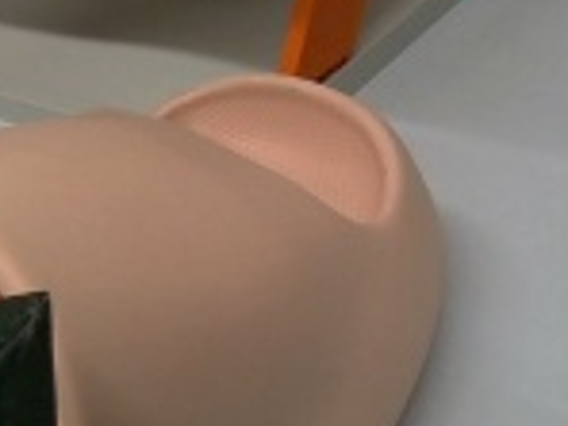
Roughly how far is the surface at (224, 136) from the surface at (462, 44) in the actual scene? 5.0 inches.
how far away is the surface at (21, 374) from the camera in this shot 3.2 inches.
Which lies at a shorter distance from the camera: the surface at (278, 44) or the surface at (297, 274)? The surface at (297, 274).
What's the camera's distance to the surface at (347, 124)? 8.3 inches.
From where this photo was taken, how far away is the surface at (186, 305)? 5.2 inches.
